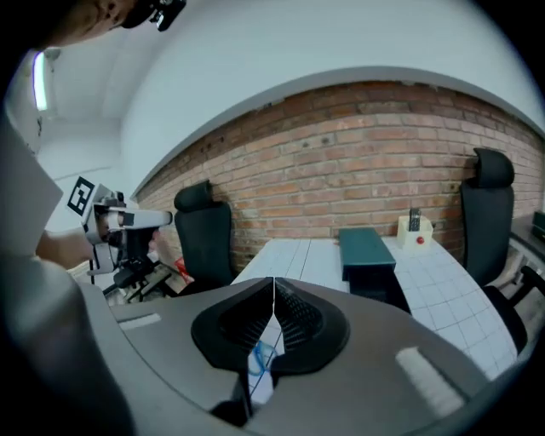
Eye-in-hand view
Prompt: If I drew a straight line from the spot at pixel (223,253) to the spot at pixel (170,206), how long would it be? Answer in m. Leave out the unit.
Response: 0.936

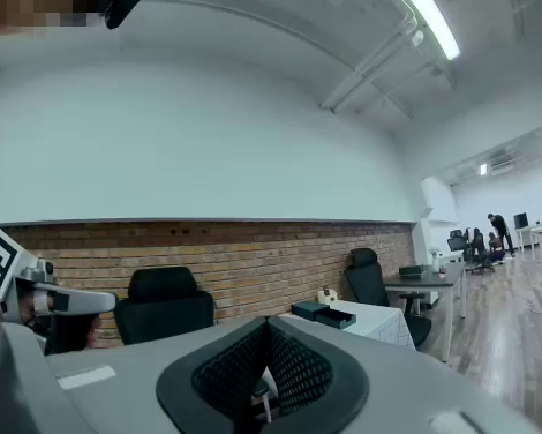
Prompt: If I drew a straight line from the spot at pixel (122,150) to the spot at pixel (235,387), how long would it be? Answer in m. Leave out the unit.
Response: 1.228

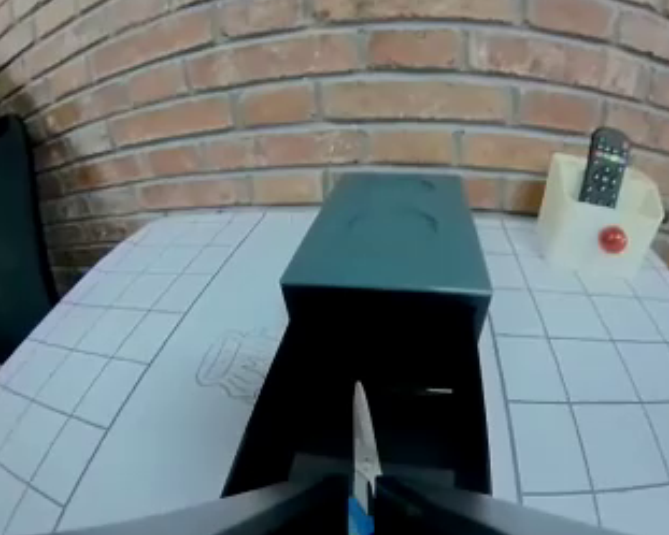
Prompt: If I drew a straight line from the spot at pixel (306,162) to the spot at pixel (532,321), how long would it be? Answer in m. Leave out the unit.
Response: 0.355

